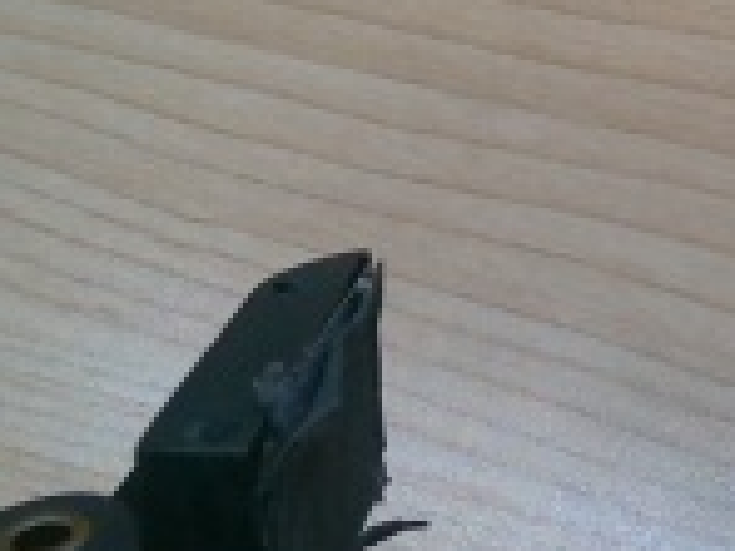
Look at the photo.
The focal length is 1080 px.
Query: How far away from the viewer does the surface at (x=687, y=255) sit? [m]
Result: roughly 0.145 meters
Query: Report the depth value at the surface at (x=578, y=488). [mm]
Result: roughly 131 millimeters
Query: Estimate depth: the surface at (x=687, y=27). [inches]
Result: roughly 6.6 inches
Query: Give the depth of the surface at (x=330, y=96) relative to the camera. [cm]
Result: roughly 17.9 centimeters
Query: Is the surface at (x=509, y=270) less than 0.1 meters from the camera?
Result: no
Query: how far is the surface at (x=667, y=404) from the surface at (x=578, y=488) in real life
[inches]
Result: roughly 0.6 inches
